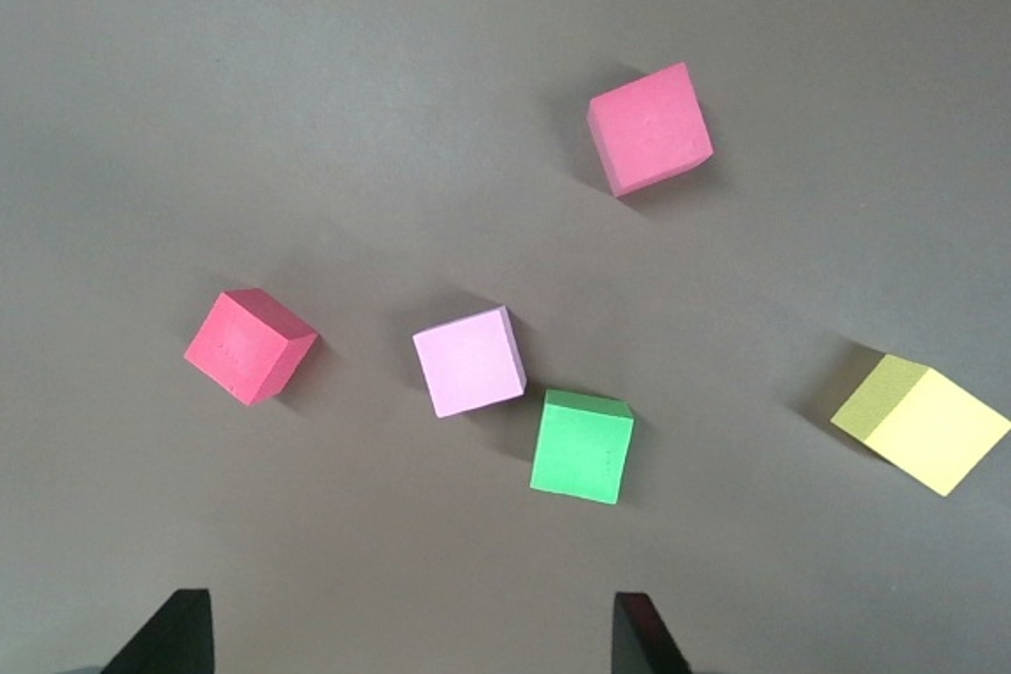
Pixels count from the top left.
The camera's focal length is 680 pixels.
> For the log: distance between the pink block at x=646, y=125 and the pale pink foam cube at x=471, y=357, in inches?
About 7.3 in, straight-line.
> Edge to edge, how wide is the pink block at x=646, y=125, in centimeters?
6.5 cm or so.
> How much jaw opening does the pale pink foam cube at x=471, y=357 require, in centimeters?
I'd say 6.6 cm.
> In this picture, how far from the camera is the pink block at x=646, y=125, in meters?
Close to 0.423 m.
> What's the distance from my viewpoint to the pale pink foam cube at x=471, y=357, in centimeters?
It's roughly 46.4 cm from the lens.
